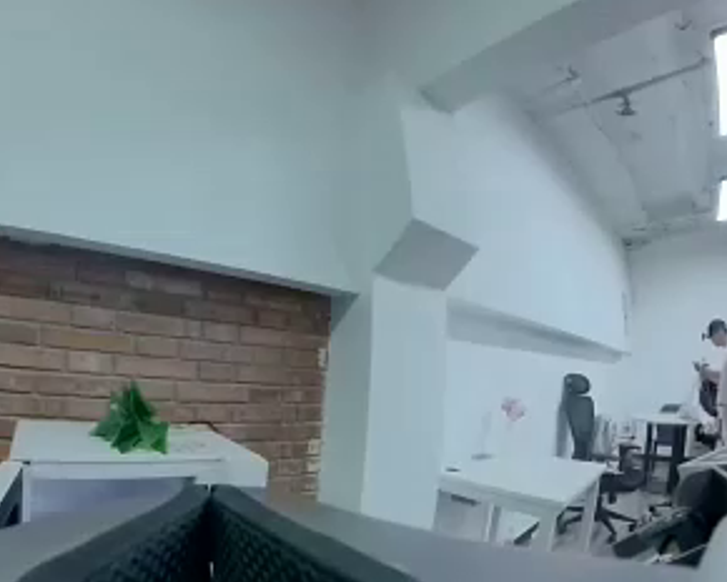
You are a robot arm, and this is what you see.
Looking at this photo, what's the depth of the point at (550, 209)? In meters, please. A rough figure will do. The distance from the camera to the point at (550, 209) is 2.97 meters.
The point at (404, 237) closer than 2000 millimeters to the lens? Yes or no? yes
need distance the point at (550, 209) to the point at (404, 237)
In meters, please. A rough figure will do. Going straight from the point at (550, 209) to the point at (404, 237) covers 2.25 meters.
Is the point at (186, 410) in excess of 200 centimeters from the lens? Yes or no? no
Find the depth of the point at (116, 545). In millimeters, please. From the viewpoint of this photo, the point at (116, 545) is 57 millimeters away.
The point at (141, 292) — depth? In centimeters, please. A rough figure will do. The point at (141, 292) lies at roughly 84 centimeters from the camera.
